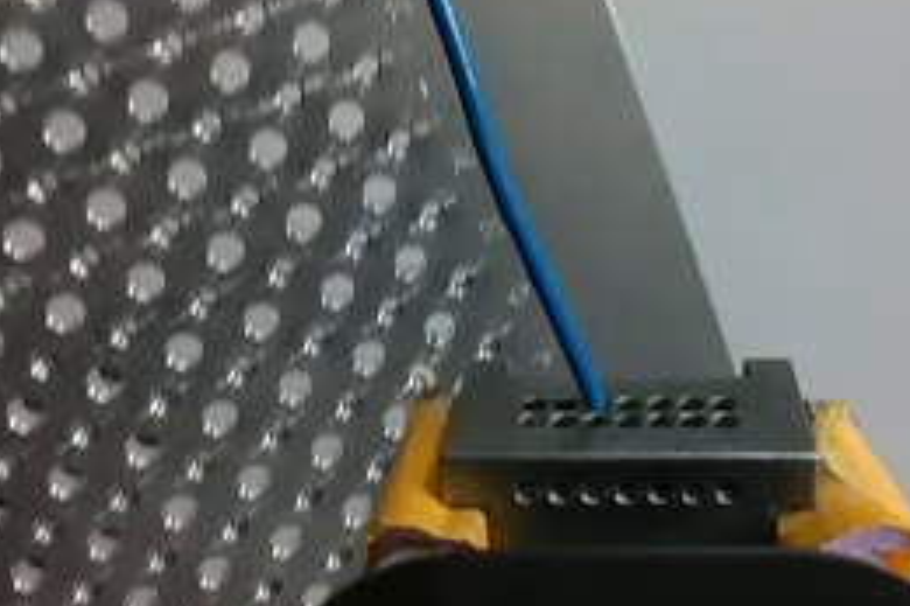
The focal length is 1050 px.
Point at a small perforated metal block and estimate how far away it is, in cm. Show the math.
Position in the image: (673, 467)
Endpoints: (446, 453), (817, 453)
Apparent size = 817 - 446 = 371 px
Actual size ~ 4.0 cm
Distance = focal length * actual size / apparent size = 1050 * 4.0 / 371 = 11.3 cm
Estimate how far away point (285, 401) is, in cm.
27.4
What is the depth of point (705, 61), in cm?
28.3
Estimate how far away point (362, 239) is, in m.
0.267
